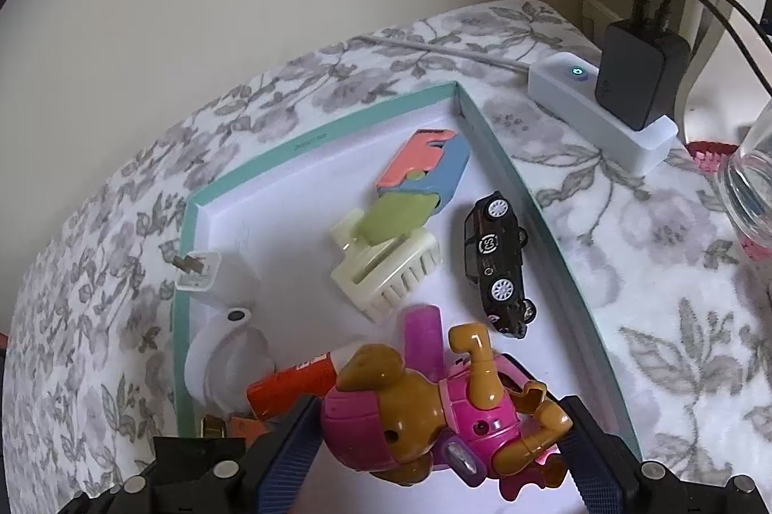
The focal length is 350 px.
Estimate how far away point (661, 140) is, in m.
0.18
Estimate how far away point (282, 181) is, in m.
0.25
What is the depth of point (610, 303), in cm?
17.6
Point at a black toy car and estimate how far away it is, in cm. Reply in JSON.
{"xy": [495, 266], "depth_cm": 15.9}
